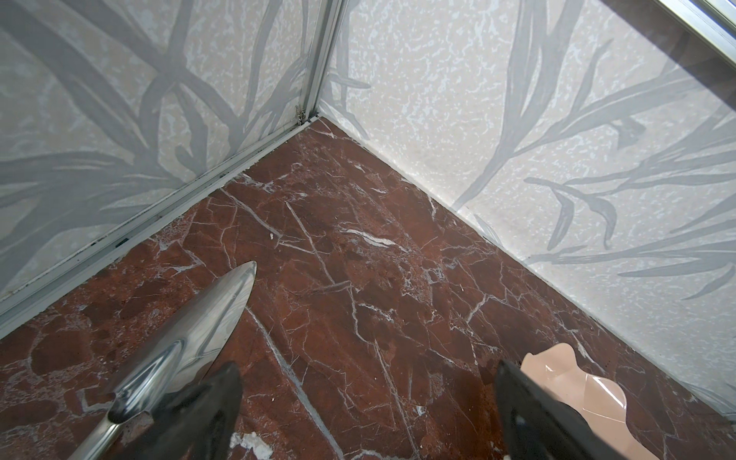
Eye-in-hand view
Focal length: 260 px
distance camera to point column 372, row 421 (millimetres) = 288
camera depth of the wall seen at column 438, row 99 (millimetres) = 478
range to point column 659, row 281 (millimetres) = 509
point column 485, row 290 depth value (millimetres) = 474
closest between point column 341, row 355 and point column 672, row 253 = point column 341, row 355
